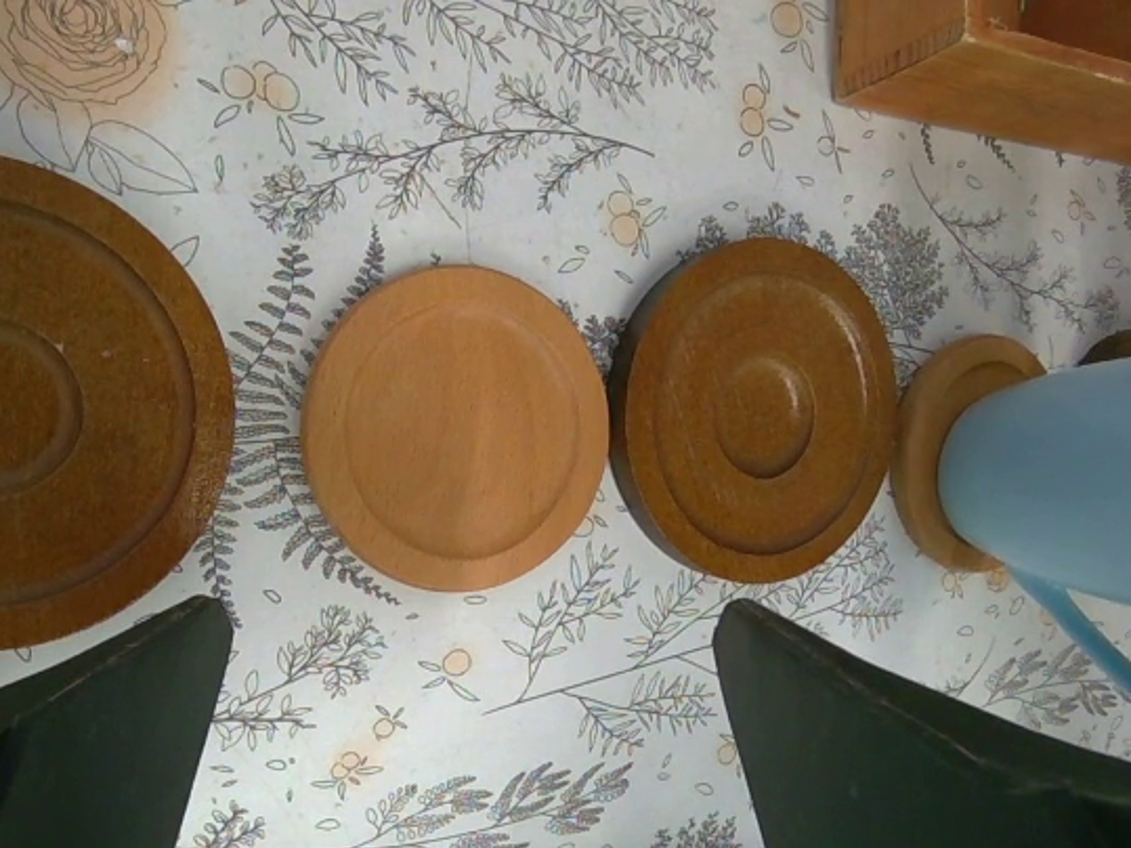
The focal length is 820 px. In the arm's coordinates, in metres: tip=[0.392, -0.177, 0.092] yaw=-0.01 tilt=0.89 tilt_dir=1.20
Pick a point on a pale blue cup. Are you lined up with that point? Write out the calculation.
Pale blue cup: pixel (1046, 473)
Spot straight below the gripper: (360, 567)
Offset right in the picture ≈ 0.210 m
Offset up in the picture ≈ 0.025 m
Picture right, in the arm's axes = (cos(yaw), sin(yaw)) = (cos(-0.01), sin(-0.01)) = (1.000, -0.010)
Picture up, in the arm's axes = (-sin(yaw), cos(yaw)) = (0.010, 1.000)
Move = offset right × picture right + offset up × picture up = 0.210 × (1.000, -0.010) + 0.025 × (0.010, 1.000) = (0.210, 0.023) m
Goal = tip + move = (0.392, -0.177) + (0.210, 0.023) = (0.602, -0.154) m
Distance to move = √(0.210² + 0.023²) = 0.211 m
Lined up (within 0.02 m)? 0.211 ≥ 0.02, so no
